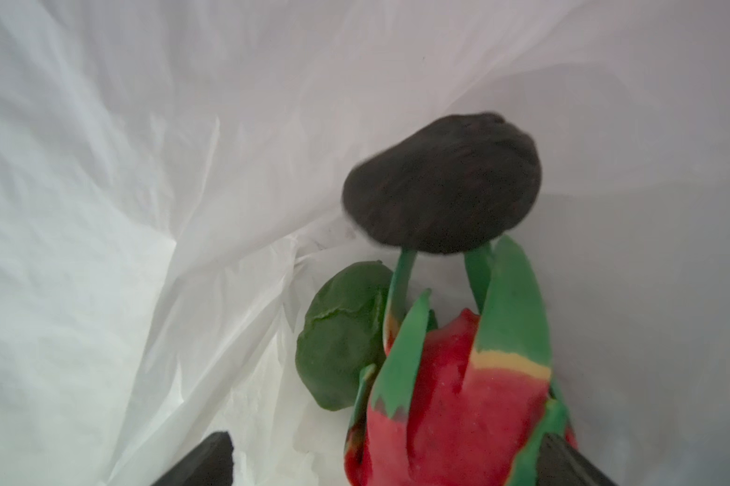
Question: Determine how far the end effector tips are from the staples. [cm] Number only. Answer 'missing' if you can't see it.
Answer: missing

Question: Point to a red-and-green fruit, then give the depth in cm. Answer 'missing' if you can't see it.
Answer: (450,412), 12.0 cm

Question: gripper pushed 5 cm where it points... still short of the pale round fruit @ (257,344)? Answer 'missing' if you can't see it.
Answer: missing

